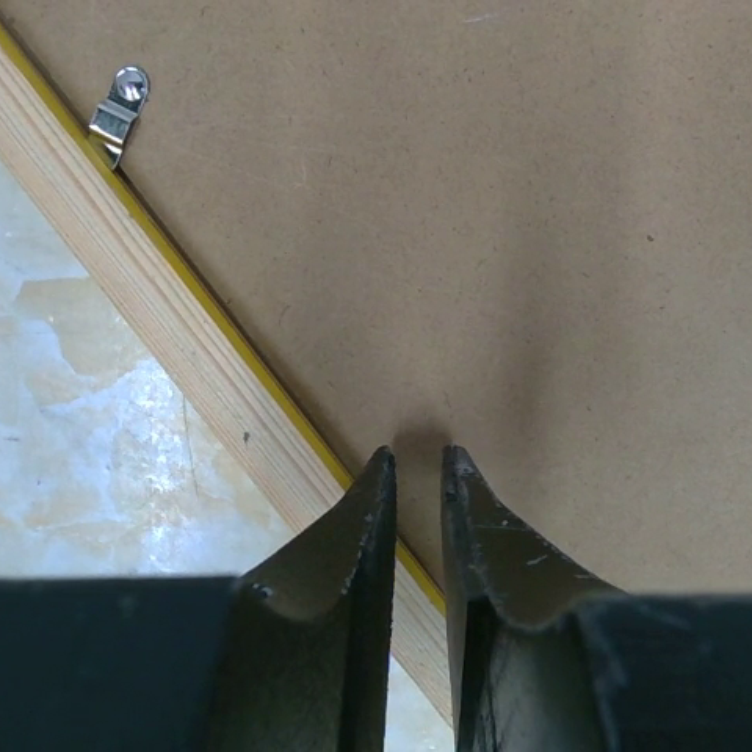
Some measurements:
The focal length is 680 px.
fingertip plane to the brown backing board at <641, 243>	3.7 cm.
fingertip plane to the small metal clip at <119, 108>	5.6 cm.
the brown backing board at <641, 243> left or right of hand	Right.
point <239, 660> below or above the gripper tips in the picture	Below.
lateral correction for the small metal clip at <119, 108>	Left.
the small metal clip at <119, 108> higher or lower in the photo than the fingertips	Higher.
